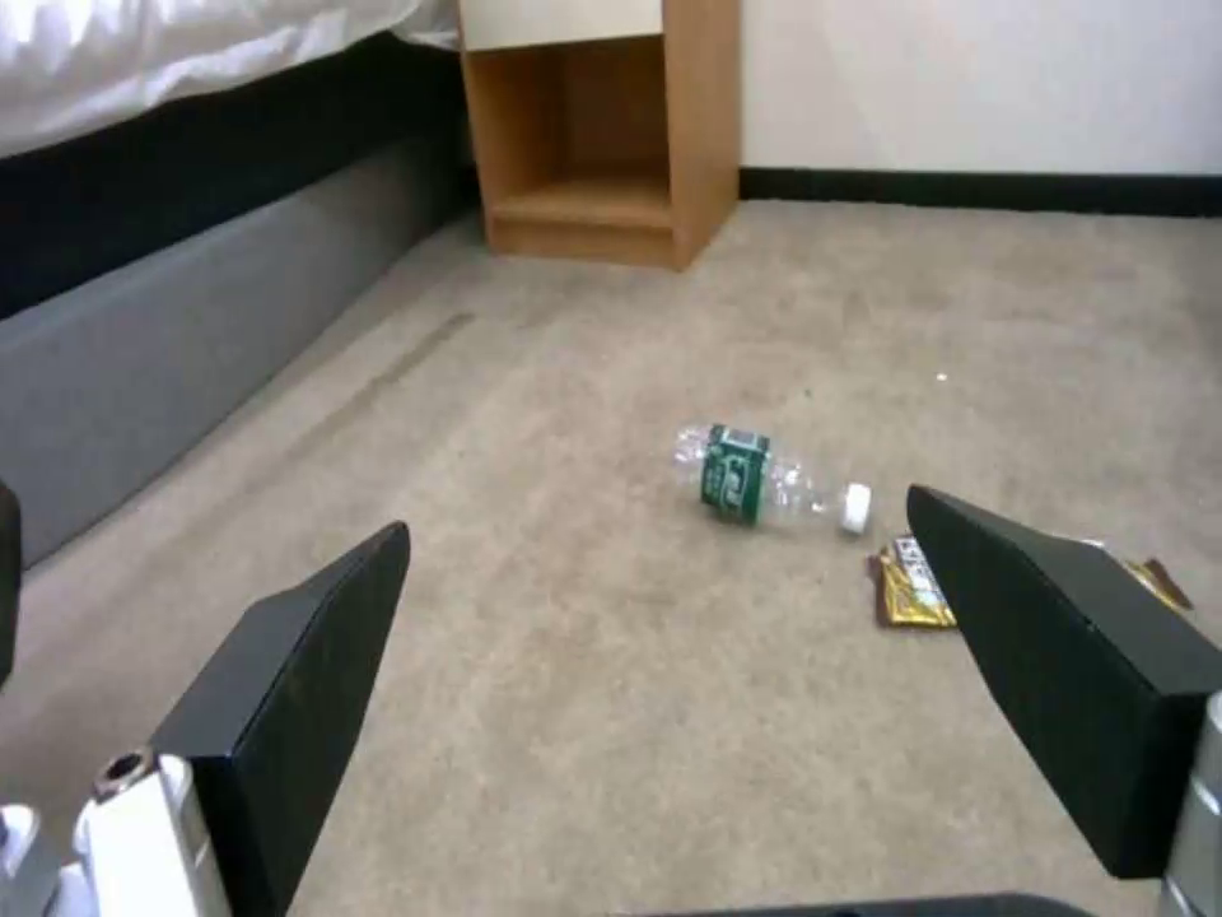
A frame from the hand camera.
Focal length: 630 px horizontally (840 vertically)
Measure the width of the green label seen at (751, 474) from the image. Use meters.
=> 0.055
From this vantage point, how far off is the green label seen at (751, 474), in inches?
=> 22.1
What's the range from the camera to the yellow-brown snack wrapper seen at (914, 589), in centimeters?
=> 50.3
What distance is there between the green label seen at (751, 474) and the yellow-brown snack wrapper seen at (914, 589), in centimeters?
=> 14.9
